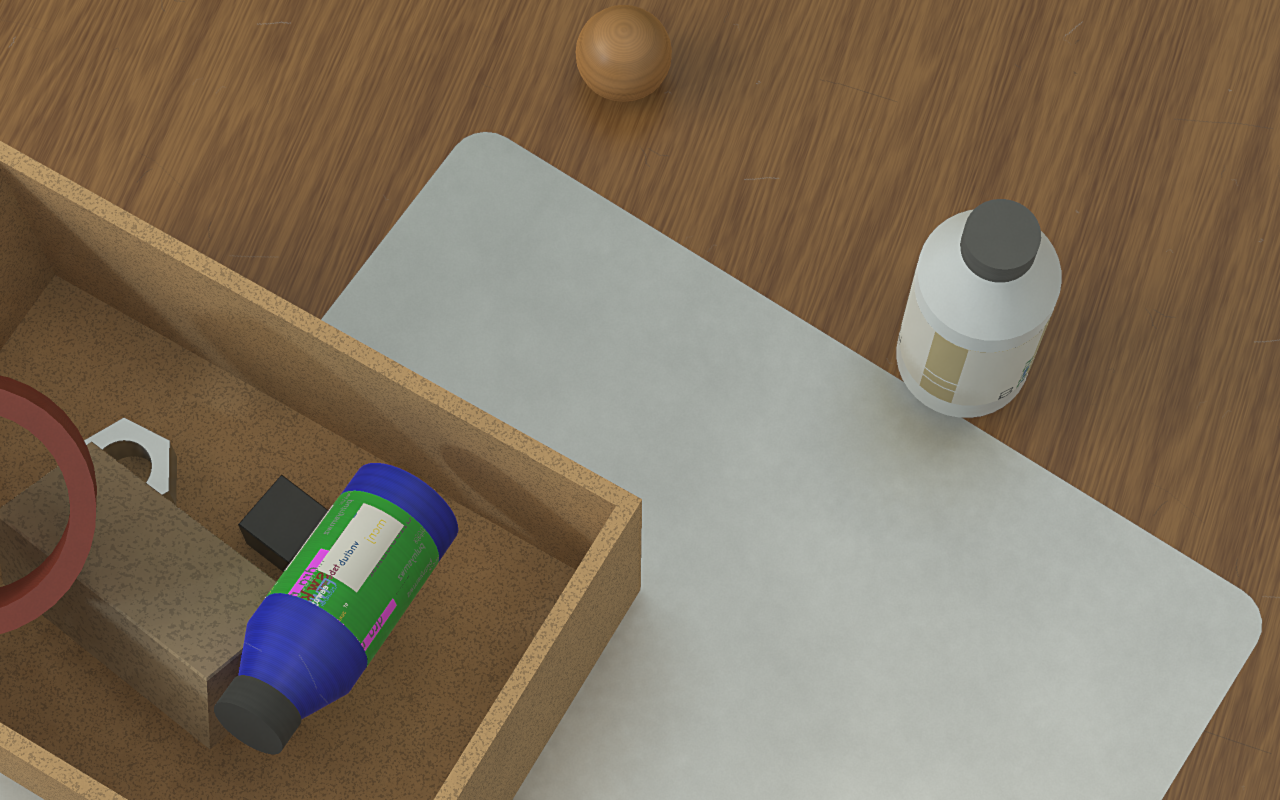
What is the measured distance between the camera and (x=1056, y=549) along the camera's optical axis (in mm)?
1103

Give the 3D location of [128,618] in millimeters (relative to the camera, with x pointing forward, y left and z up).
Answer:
(1002, 196, -84)

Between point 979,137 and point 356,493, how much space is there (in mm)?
347

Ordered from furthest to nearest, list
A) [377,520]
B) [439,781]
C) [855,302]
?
1. [855,302]
2. [439,781]
3. [377,520]

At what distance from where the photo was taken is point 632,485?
43.80 inches

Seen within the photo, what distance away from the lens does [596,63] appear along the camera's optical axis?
45.08 inches

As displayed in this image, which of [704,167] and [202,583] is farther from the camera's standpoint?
[704,167]

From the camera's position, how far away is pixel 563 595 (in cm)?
97.1

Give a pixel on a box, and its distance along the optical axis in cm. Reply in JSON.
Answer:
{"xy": [143, 590], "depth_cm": 101.1}

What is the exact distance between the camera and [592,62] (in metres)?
1.146

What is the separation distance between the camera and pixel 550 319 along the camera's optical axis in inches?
44.85

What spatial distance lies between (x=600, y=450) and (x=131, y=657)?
22.1 centimetres

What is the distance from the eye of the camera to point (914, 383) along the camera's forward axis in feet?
3.665

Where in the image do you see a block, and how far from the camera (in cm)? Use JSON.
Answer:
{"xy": [281, 522], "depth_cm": 107.4}

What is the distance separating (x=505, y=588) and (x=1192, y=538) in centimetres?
29.1

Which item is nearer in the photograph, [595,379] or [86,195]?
[86,195]

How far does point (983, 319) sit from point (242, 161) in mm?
348

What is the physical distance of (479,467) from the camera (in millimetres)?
1040

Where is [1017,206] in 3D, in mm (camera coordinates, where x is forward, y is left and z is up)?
(1019, -147, 75)
